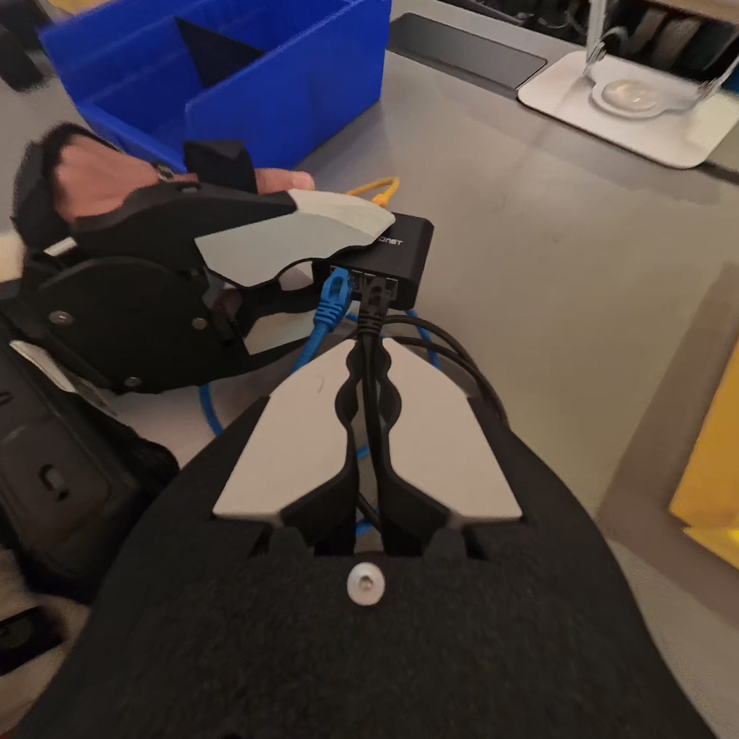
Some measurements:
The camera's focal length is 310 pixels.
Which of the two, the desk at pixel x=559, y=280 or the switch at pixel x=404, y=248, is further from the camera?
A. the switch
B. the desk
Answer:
B
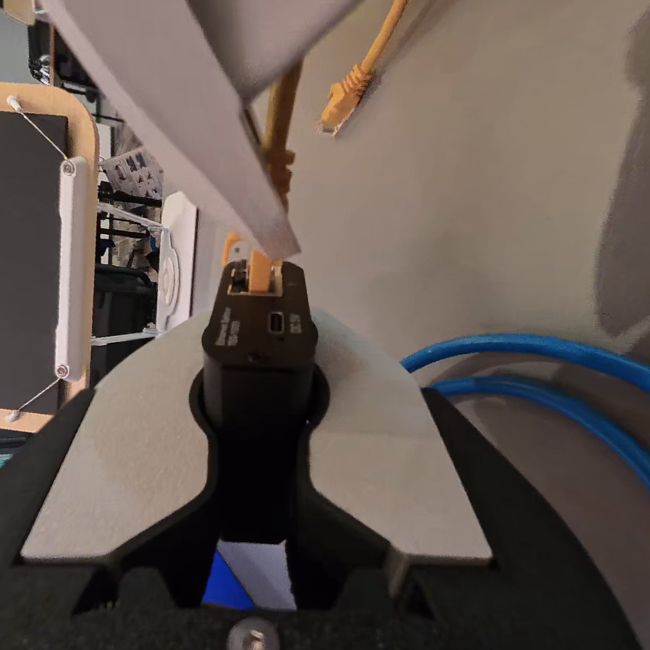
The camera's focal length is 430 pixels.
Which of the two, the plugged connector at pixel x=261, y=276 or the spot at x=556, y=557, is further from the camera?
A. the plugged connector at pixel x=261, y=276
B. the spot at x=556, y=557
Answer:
A
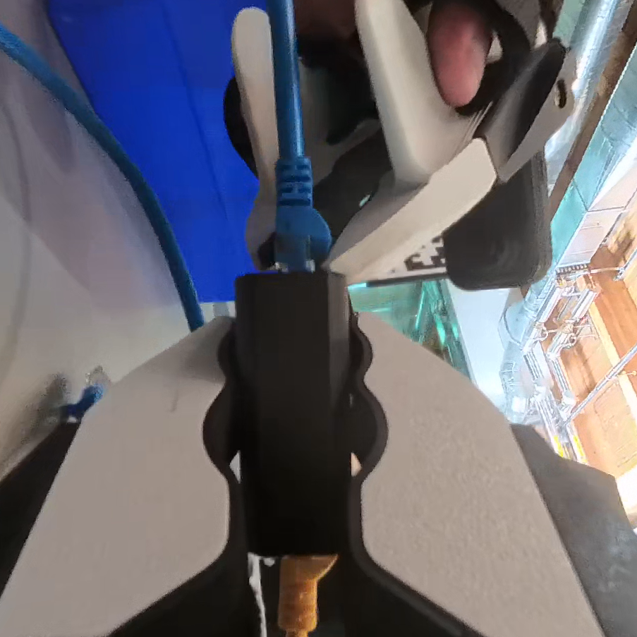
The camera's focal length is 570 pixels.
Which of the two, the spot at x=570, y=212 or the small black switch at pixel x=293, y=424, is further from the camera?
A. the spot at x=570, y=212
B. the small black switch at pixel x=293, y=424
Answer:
A
